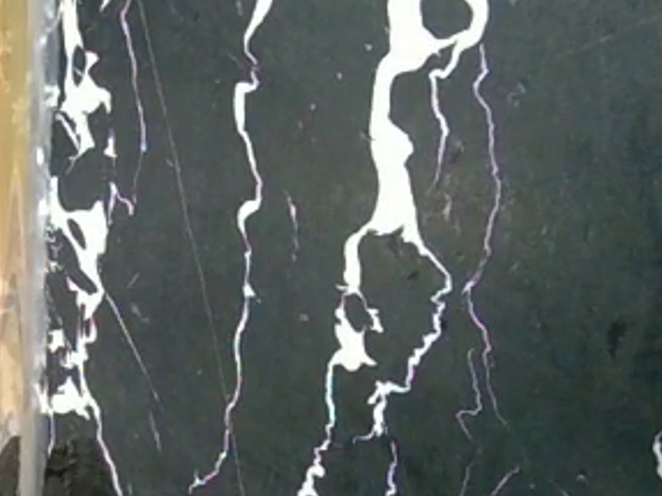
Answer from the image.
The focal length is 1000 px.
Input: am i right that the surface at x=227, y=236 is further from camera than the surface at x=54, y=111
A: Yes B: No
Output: B
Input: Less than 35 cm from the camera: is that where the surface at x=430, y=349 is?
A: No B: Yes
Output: B
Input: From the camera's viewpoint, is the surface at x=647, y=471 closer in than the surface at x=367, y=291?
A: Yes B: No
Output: A
